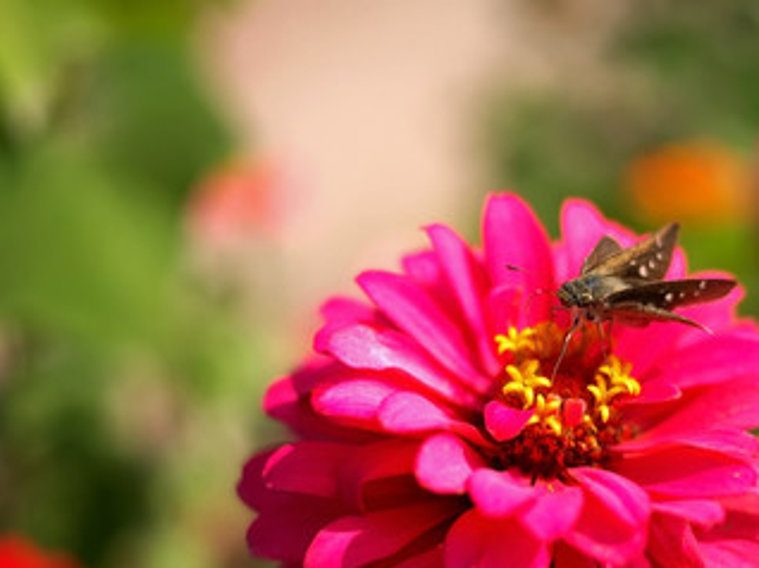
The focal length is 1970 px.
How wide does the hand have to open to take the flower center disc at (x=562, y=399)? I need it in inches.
0.7 inches.
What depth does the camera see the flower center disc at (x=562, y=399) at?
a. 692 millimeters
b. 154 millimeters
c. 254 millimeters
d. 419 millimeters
c
